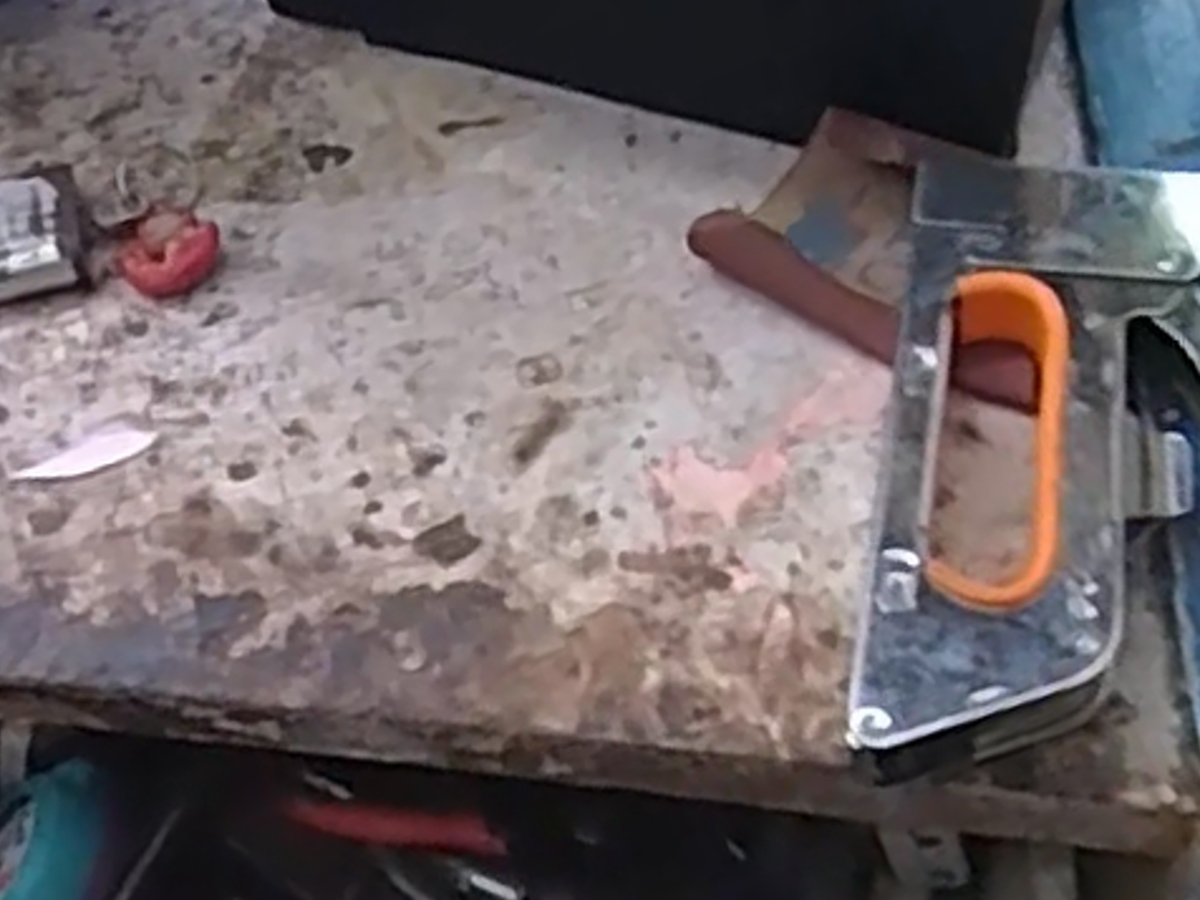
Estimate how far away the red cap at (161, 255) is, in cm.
45.0
